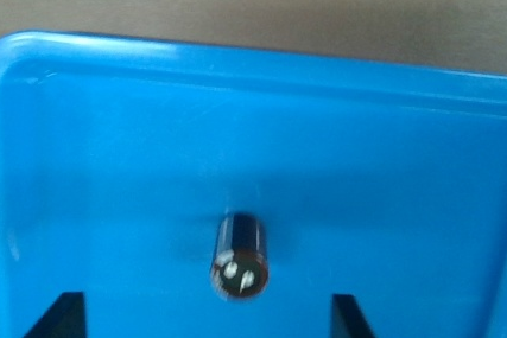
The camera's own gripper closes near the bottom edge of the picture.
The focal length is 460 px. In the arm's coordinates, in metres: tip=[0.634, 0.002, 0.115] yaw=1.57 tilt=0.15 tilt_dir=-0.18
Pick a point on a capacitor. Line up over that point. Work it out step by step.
Capacitor: pixel (239, 263)
Where the gripper would land: (224, 207)
Error right in the picture: about 0.010 m
Error up in the picture: about -0.014 m
Picture right, in the arm's axes = (cos(yaw), sin(yaw)) = (cos(1.57), sin(1.57)) = (0.001, 1.000)
Picture up, in the arm's axes = (-sin(yaw), cos(yaw)) = (-1.000, 0.001)
Move = error right * picture right + error up * picture up = 0.010 * (0.001, 1.000) + (-0.014) * (-1.000, 0.001) = (0.014, 0.010) m
Goal = tip + move = (0.634, 0.002) + (0.014, 0.010) = (0.648, 0.012) m
Length of the move = sqrt(0.014^2 + 0.010^2) = 0.017 m
Already lined up (within 0.02 m)? 0.017 < 0.02, so yes
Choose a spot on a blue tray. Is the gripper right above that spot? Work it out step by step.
Blue tray: pixel (437, 195)
Where the gripper would land: (224, 207)
Error right in the picture: about 0.127 m
Error up in the picture: about 0.006 m
Picture right, in the arm's axes = (cos(yaw), sin(yaw)) = (cos(1.57), sin(1.57)) = (0.001, 1.000)
Picture up, in the arm's axes = (-sin(yaw), cos(yaw)) = (-1.000, 0.001)
Move = error right * picture right + error up * picture up = 0.127 * (0.001, 1.000) + 0.006 * (-1.000, 0.001) = (-0.006, 0.127) m
Goal = tip + move = (0.634, 0.002) + (-0.006, 0.127) = (0.628, 0.129) m
Length of the move = sqrt((-0.006)^2 + 0.127^2) = 0.127 m
Lined up (within 0.02 m)? 0.127 >= 0.02, so no
